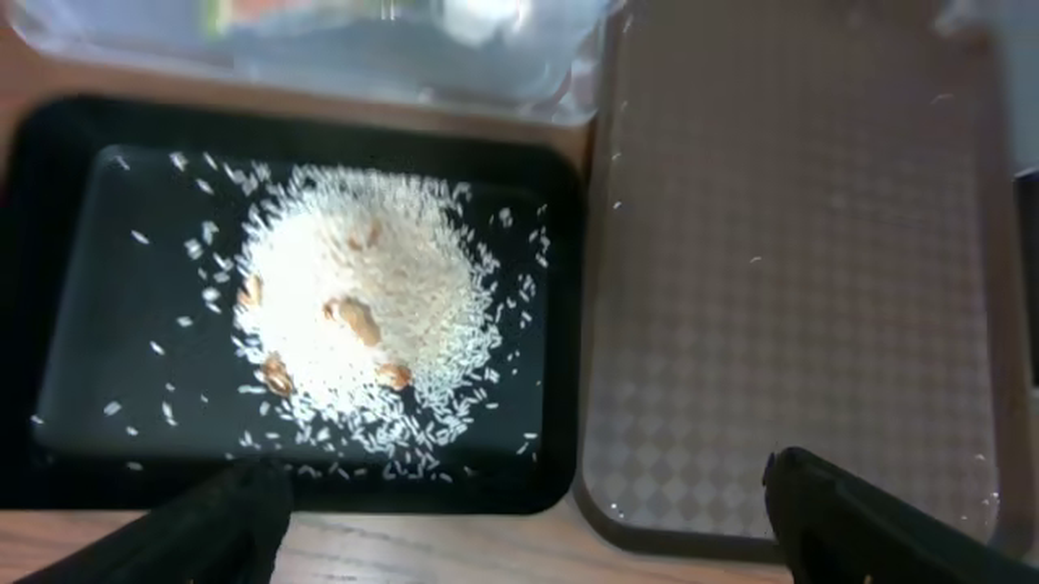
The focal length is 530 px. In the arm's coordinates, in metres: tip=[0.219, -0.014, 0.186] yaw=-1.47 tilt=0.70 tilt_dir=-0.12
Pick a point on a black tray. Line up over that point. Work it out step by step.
Black tray: at (94, 184)
Where the gripper would land: (455, 434)
Gap right in the image ≈ -0.194 m
Gap up in the image ≈ 0.126 m
Image right, in the arm's axes = (cos(yaw), sin(yaw)) = (cos(-1.47), sin(-1.47)) = (0.101, -0.995)
Image up, in the arm's axes = (-sin(yaw), cos(yaw)) = (0.995, 0.101)
Move = gap right × image right + gap up × image up = -0.194 × (0.101, -0.995) + 0.126 × (0.995, 0.101) = (0.106, 0.206) m
Target = tip + move = (0.219, -0.014) + (0.106, 0.206) = (0.325, 0.192) m
Length of the move = √(0.106² + 0.206²) = 0.232 m
Already lined up (within 0.02 m)? 0.232 ≥ 0.02, so no
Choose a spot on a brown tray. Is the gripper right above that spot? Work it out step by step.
Brown tray: at (806, 307)
Where the gripper would land: (455, 434)
Gap right in the image ≈ 0.216 m
Gap up in the image ≈ 0.077 m
Image right, in the arm's axes = (cos(yaw), sin(yaw)) = (cos(-1.47), sin(-1.47)) = (0.101, -0.995)
Image up, in the arm's axes = (-sin(yaw), cos(yaw)) = (0.995, 0.101)
Move = gap right × image right + gap up × image up = 0.216 × (0.101, -0.995) + 0.077 × (0.995, 0.101) = (0.098, -0.207) m
Target = tip + move = (0.219, -0.014) + (0.098, -0.207) = (0.317, -0.221) m
Length of the move = √(0.098² + (-0.207)²) = 0.229 m
Lined up (within 0.02 m)? 0.229 ≥ 0.02, so no
